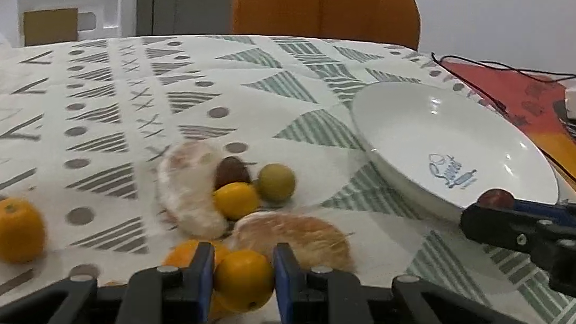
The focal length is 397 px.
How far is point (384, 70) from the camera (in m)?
0.499
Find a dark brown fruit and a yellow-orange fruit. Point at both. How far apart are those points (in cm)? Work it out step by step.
Dark brown fruit: pixel (232, 172), depth ≈ 26.7 cm
Yellow-orange fruit: pixel (236, 200), depth ≈ 25.0 cm
Difference in the image plane ≈ 1.8 cm
Depth difference = 26.7 - 25.0 = 1.7 cm
Straight-line distance = sqrt(difference in the image plane^2 + depth difference^2) = sqrt(1.8^2 + 1.7^2) = 2.5 cm
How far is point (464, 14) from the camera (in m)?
1.024
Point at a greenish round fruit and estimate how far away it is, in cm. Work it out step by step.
Location: (276, 182)
Opposite edges: (266, 202), (286, 164)
Size in the image = sqrt((286 - 266)^2 + (202 - 164)^2) = 43 px
Real size ≈ 2.9 cm
Distance from the camera = focal length * real size / size in the image = 397 * 2.9 / 43 = 26.8 cm
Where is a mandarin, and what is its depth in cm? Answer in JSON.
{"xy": [15, 230], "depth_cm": 19.1}
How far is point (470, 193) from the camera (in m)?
0.301
